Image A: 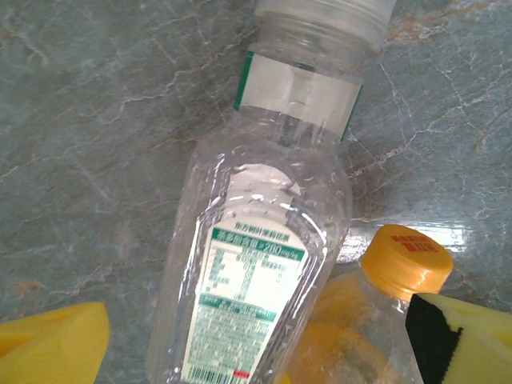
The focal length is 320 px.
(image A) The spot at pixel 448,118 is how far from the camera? 135 mm
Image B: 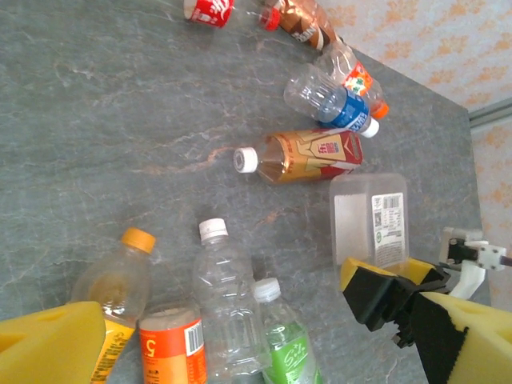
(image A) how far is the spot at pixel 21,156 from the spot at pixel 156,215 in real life 71 mm
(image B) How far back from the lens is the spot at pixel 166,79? 387 mm
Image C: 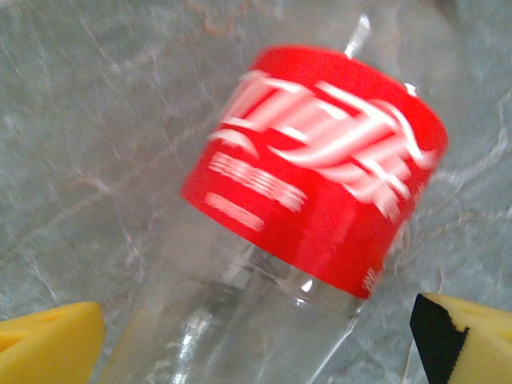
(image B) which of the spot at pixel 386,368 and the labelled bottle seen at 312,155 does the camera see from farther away The spot at pixel 386,368
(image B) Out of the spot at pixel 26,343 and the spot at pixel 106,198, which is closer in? The spot at pixel 26,343
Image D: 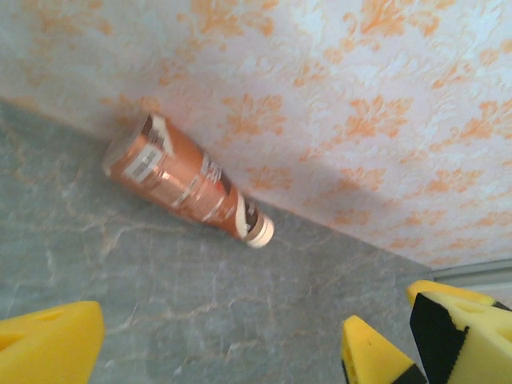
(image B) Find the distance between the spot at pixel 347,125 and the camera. 463 mm
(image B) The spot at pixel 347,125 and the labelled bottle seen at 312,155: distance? 108 mm
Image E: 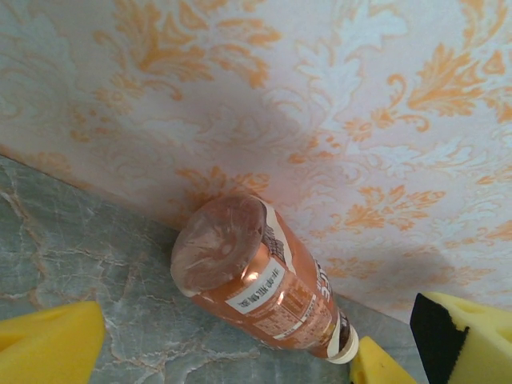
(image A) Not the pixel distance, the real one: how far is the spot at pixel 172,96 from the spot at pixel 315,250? 90 mm
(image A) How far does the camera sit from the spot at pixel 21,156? 153 mm
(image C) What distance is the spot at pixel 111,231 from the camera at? 134 mm
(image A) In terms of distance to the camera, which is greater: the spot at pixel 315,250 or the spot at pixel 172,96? The spot at pixel 172,96
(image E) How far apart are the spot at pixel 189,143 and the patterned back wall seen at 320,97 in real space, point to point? 57 mm
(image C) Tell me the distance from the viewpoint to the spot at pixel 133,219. 133 mm
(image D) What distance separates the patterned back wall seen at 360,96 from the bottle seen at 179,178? 143 mm
